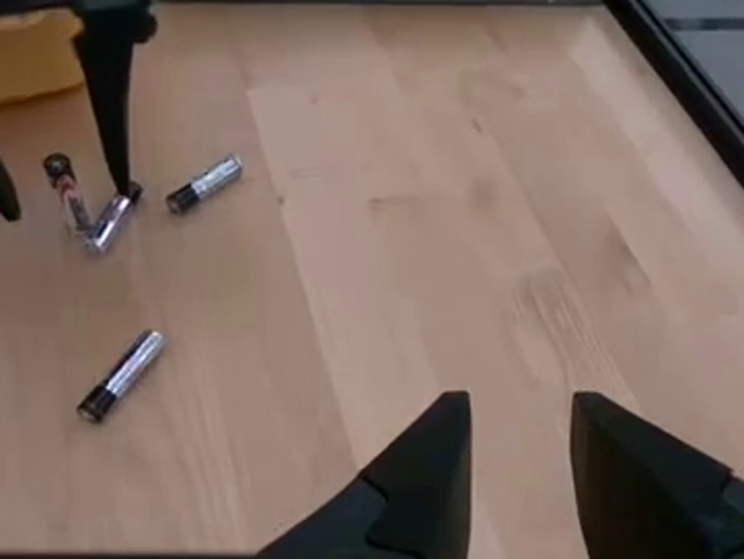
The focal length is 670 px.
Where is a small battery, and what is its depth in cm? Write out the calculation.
Pixel: (222, 173)
Opposite edges: (169, 208), (240, 162)
Apparent size = √((240 - 169)² + (208 - 162)²) = 85 px
True size ≈ 4.4 cm
Distance from the camera = focal length × true size / apparent size = 670 × 4.4 / 85 = 34.7 cm
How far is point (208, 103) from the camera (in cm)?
37.9
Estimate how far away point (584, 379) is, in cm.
33.0
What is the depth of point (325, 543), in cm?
6.0
